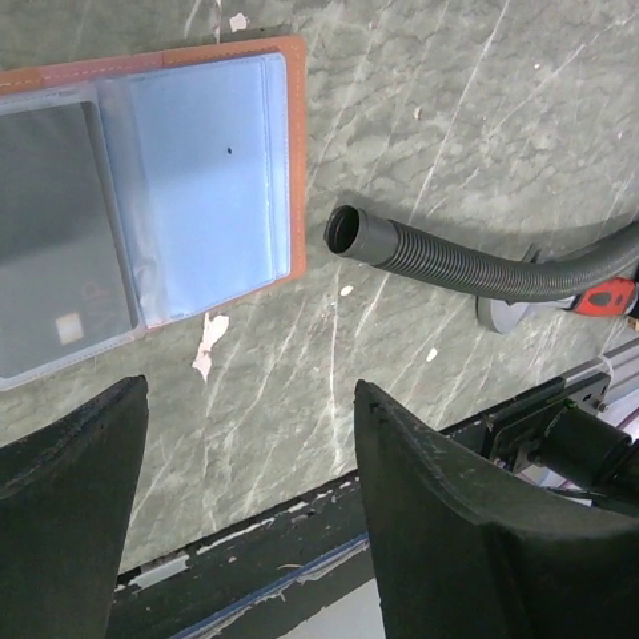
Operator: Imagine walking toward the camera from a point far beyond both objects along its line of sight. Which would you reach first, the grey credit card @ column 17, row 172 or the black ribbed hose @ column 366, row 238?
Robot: the black ribbed hose
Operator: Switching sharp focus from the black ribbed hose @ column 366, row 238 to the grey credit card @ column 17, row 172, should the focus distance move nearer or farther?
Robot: nearer
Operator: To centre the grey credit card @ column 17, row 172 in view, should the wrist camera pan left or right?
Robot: left
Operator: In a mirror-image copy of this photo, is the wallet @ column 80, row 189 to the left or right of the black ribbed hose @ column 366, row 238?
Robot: right
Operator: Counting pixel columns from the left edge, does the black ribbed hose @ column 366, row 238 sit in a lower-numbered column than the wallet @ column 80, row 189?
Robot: no
